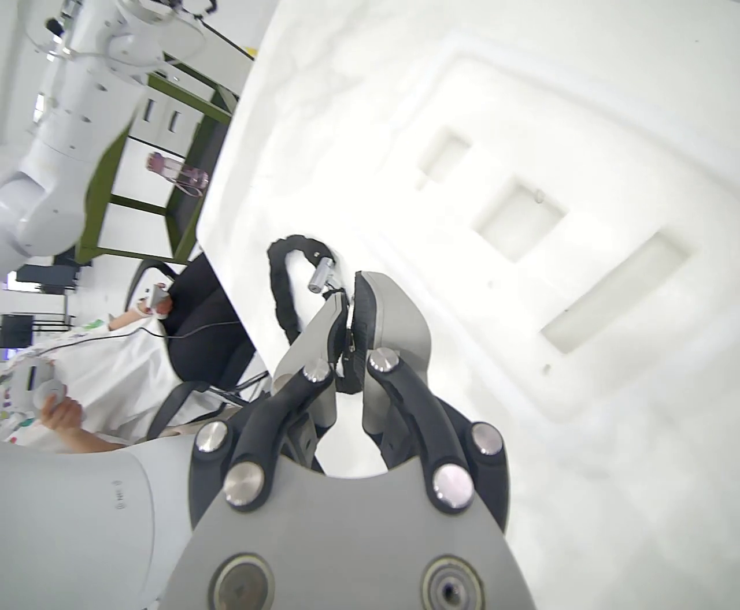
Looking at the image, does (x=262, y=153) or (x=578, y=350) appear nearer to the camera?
(x=578, y=350)

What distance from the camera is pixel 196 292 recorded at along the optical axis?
2.637ft

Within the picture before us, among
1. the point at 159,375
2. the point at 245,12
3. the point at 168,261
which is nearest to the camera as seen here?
the point at 159,375

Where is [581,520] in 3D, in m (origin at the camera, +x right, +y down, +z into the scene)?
(0.174, 0.175, 0.197)

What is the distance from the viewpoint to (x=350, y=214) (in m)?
0.307

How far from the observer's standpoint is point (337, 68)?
0.388m

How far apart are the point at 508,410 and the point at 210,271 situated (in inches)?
31.70

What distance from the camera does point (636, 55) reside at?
0.579ft

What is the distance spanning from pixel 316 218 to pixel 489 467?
39.0 cm

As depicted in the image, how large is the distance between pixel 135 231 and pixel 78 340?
2.847 metres

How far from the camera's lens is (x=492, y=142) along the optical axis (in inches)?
8.66

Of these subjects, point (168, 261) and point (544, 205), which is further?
point (168, 261)

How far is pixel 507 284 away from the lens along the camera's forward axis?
0.211 metres

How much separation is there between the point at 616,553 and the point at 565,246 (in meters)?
0.234

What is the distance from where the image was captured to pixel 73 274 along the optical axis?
4425 millimetres

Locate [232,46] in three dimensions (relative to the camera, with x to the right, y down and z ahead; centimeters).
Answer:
(-72.2, -141.7, 145.6)

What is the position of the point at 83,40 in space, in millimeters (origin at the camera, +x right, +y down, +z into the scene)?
(-341, -319, 291)

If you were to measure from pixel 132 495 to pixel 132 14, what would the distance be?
23.42 inches

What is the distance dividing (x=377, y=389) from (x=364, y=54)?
0.449 metres

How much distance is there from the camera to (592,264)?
177 mm

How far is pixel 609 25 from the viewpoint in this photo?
0.611 ft

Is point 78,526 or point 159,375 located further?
point 159,375

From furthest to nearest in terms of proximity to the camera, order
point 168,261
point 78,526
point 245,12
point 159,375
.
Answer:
point 245,12 > point 168,261 > point 159,375 > point 78,526
